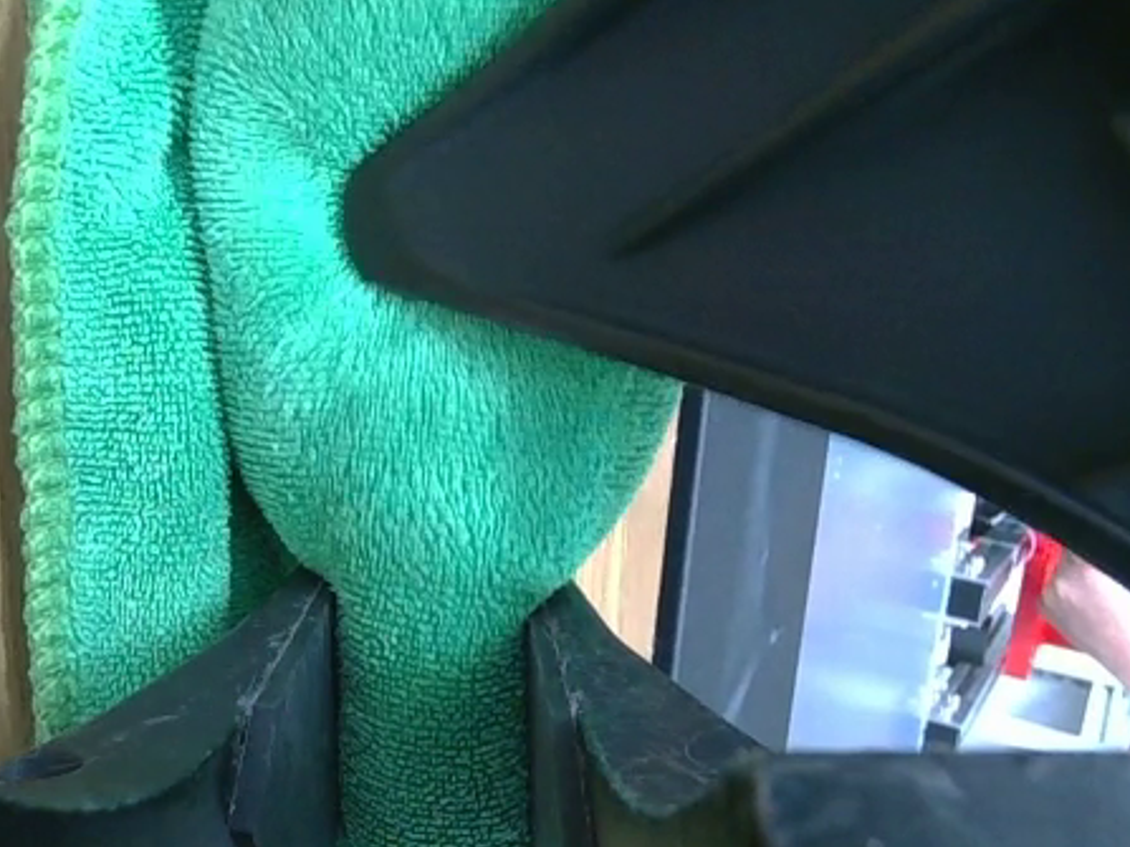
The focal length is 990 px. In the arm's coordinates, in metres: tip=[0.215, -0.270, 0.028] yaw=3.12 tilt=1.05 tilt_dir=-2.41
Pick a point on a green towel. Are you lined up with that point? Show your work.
Green towel: pixel (249, 8)
Where the gripper would land if lowered vertically: (320, 542)
Offset right in the image ≈ -0.030 m
Offset up in the image ≈ 0.075 m
Image right, in the arm's axes = (cos(yaw), sin(yaw)) = (cos(3.12), sin(3.12)) = (-1.000, 0.022)
Image up, in the arm's axes = (-sin(yaw), cos(yaw)) = (-0.022, -1.000)
Move = offset right * image right + offset up * image up = -0.030 * (-1.000, 0.022) + 0.075 * (-0.022, -1.000) = (0.028, -0.076) m
Target = tip + move = (0.215, -0.270) + (0.028, -0.076) = (0.243, -0.346) m
Distance to move = sqrt(0.028^2 + (-0.076)^2) = 0.081 m
Lined up (within 0.02 m)? 0.081 >= 0.02, so no
